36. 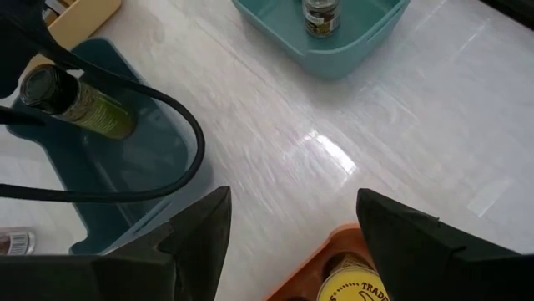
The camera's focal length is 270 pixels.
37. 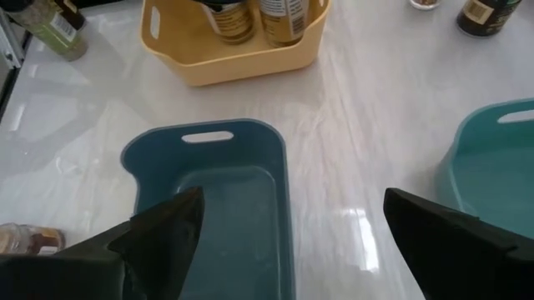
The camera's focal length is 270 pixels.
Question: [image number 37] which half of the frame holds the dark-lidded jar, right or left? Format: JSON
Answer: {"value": "right"}

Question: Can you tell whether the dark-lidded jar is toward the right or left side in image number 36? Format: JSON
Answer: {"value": "left"}

